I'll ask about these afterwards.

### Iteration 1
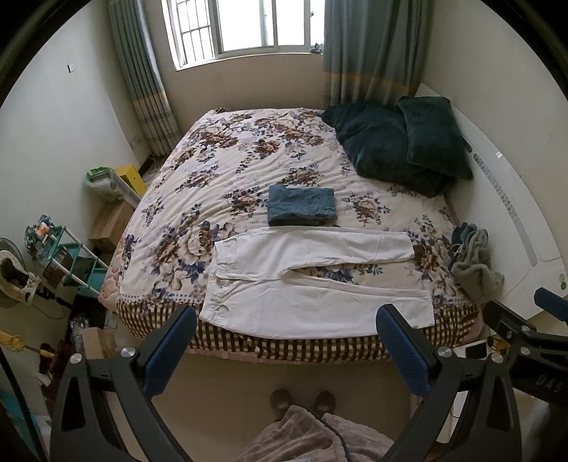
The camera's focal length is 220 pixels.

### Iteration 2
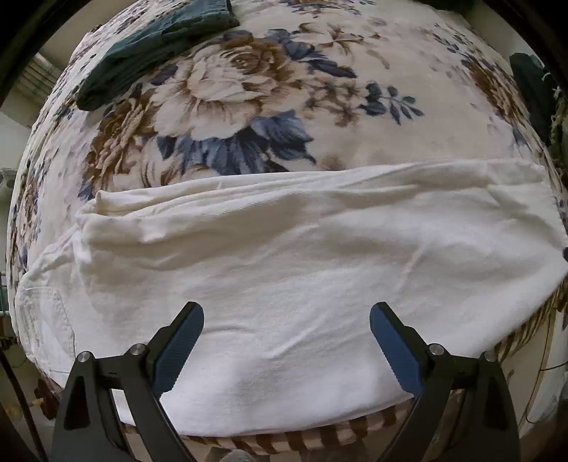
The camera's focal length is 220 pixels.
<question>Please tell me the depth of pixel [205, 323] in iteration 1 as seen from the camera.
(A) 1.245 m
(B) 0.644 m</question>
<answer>B</answer>
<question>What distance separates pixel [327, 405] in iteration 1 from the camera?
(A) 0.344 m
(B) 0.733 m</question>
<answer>B</answer>
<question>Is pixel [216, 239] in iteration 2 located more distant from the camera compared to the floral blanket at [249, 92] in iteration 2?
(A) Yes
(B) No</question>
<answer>B</answer>
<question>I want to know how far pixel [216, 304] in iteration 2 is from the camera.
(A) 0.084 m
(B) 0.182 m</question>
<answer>B</answer>
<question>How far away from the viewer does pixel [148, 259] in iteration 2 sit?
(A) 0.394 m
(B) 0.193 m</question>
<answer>B</answer>
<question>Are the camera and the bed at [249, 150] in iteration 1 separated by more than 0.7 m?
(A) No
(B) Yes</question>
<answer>B</answer>
